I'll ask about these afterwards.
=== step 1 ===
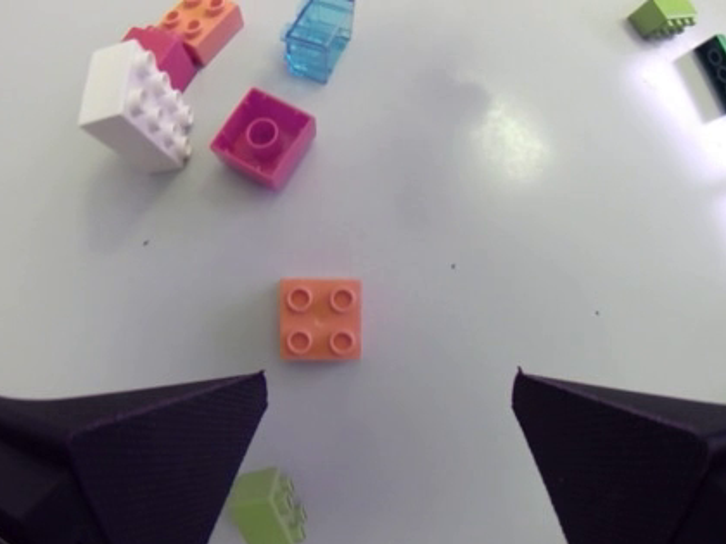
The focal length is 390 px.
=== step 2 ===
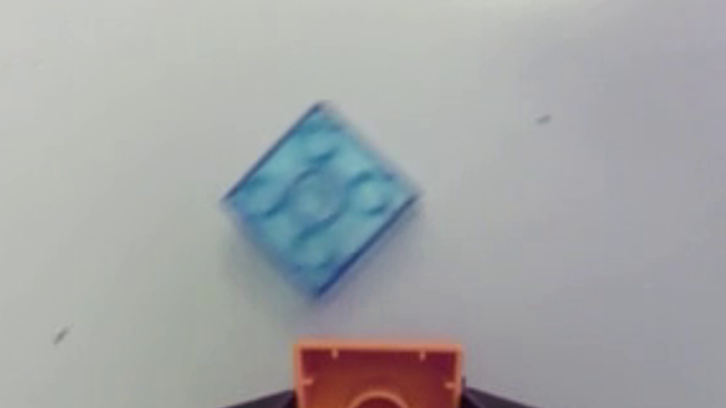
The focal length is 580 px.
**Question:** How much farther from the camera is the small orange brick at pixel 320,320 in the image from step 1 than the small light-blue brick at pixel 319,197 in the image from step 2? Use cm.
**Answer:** 2.4 centimeters

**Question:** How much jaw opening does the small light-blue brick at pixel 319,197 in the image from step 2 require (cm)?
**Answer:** Around 3.3 centimeters

